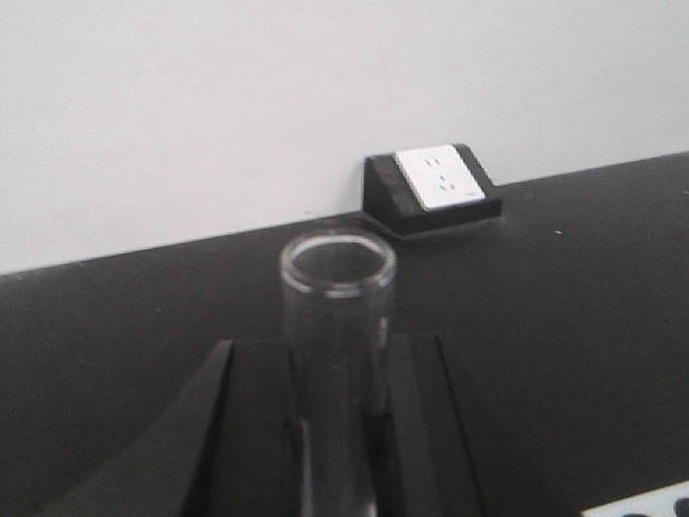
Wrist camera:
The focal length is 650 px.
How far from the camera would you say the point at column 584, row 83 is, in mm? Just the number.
895

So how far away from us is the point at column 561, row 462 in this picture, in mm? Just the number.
422

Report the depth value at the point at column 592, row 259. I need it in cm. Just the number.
69.1

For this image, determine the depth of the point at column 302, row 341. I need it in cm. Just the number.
9.2

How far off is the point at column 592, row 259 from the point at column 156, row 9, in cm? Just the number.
50.4

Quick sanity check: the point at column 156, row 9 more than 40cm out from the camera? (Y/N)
Y

